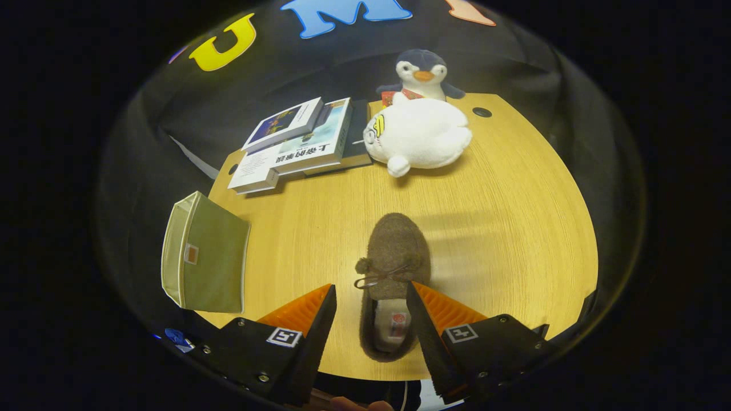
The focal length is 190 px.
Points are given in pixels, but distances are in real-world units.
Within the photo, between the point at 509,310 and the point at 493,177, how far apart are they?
26.8 cm

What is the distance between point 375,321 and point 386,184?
0.269m

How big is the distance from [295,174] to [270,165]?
0.225 feet

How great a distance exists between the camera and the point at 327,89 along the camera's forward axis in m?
0.480

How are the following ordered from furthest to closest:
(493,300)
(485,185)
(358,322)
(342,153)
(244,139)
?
(244,139)
(342,153)
(485,185)
(358,322)
(493,300)

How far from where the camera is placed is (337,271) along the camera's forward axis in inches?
11.54

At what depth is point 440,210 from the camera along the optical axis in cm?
29.6

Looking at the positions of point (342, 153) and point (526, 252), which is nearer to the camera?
point (526, 252)

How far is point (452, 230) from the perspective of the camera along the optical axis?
276 millimetres

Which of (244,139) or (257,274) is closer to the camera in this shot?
(257,274)

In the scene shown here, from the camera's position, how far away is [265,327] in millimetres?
65

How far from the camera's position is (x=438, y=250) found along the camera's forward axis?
0.268 meters

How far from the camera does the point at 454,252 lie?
0.259 m

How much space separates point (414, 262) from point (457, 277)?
96 mm

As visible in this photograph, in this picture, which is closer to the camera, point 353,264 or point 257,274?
point 353,264

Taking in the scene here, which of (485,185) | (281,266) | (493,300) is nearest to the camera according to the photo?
(493,300)

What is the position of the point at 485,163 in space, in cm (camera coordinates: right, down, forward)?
(22.4, -11.2, 31.0)

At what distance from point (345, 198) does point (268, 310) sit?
1.009 feet

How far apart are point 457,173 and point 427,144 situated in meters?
0.102

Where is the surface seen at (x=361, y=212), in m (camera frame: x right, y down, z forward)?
(-0.018, -0.002, 0.335)

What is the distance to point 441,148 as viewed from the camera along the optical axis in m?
0.256

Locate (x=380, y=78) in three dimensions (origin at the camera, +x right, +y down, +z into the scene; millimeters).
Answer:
(28, -483, 439)

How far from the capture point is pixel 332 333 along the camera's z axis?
0.242m
